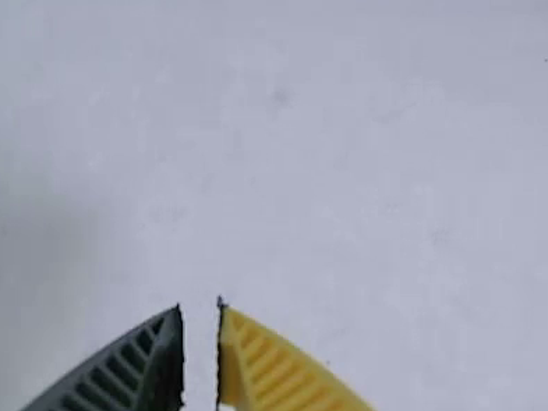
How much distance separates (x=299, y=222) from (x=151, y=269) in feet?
0.160

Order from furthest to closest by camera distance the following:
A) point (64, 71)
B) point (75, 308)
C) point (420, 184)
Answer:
point (420, 184) > point (64, 71) > point (75, 308)

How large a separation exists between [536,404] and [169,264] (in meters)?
0.122

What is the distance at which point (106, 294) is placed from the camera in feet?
0.565

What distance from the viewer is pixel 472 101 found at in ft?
0.767

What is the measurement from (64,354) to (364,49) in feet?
0.472

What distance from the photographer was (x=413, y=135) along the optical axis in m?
0.221

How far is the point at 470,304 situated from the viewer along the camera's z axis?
0.206 m

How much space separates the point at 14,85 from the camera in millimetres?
184

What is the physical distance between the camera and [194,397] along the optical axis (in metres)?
0.170

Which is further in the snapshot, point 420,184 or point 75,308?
point 420,184

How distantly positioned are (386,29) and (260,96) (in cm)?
5.8

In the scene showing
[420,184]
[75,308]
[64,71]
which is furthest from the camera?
[420,184]

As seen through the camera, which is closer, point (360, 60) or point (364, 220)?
point (364, 220)

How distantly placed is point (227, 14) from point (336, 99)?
47 millimetres

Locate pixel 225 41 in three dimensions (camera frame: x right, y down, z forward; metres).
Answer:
(-0.016, -0.055, 0.211)

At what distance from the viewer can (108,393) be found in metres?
0.101

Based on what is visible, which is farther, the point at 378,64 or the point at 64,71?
the point at 378,64

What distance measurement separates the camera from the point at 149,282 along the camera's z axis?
17.7 centimetres

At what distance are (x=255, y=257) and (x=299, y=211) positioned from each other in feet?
0.070

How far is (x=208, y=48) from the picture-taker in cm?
20.8

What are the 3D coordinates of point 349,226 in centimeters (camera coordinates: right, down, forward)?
(2.4, 0.7, 20.2)

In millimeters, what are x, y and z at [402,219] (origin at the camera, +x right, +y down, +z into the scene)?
(42, 5, 209)
